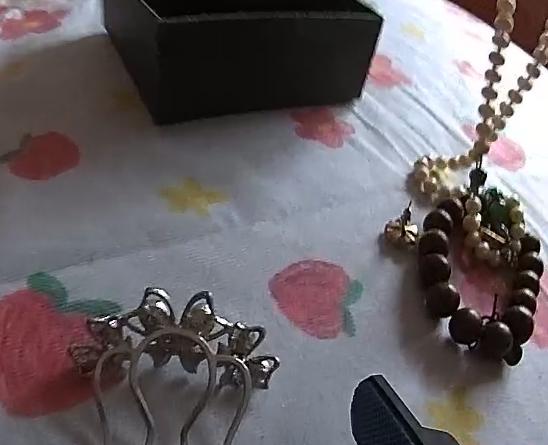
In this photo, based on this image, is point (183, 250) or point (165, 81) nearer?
point (183, 250)

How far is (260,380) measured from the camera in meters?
0.143

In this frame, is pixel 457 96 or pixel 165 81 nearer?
pixel 165 81

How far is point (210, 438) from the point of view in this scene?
0.130 m

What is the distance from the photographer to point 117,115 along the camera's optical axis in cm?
22.9

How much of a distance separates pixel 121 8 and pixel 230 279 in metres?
0.166

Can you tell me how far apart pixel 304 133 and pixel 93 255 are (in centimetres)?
12.8

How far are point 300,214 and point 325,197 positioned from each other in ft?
0.057

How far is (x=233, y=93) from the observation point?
0.233m

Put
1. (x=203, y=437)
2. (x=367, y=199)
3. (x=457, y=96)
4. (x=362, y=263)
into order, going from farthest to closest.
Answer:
(x=457, y=96), (x=367, y=199), (x=362, y=263), (x=203, y=437)

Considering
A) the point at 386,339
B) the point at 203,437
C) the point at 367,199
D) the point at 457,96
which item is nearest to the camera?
the point at 203,437

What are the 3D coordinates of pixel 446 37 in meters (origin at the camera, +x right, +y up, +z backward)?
(0.169, 0.170, -0.409)

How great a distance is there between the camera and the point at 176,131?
0.227m

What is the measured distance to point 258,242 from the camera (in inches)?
7.39

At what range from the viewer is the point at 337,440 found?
0.452 ft

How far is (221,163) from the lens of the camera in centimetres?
21.6

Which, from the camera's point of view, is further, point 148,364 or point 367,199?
point 367,199

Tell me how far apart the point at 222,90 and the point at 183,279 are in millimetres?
105

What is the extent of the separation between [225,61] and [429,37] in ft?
0.859

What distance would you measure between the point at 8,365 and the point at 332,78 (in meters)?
0.212

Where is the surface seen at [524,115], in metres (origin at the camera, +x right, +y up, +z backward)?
(0.198, 0.083, -0.332)

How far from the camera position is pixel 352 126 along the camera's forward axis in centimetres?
26.0

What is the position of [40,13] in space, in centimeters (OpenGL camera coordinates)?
(-16.6, 16.2, -30.7)
